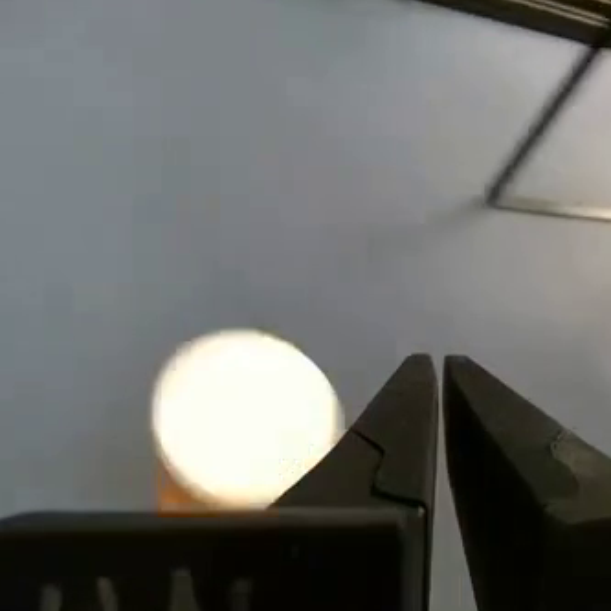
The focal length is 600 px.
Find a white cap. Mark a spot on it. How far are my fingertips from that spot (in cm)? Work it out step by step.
Where the fingertips would meet: pixel (451, 391), depth ≈ 10.9 cm
White cap: pixel (246, 415), depth ≈ 14.8 cm
Forward = object depth − fingertip depth = 14.8 − 10.9 = 3.9 cm
Right of the fingertips ≈ -4.7 cm
Down from the fingertips ≈ 1.3 cm
Total distance = √(forward² + right² + down²) = √(3.9² + (-4.7)² + 1.3²) = 6.2 cm
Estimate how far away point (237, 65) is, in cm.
34.1
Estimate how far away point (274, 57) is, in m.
0.357
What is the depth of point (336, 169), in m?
0.316
